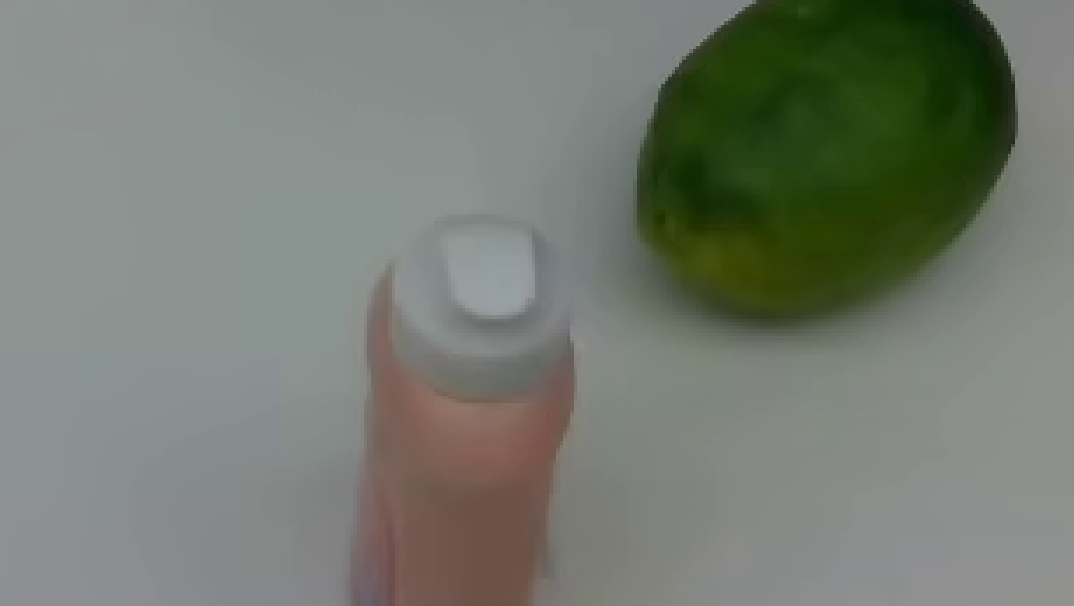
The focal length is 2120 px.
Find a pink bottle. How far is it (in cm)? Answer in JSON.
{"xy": [467, 474], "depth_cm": 32.9}
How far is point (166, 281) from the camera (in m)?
0.46
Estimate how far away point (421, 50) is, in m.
0.51
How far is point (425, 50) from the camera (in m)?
0.51
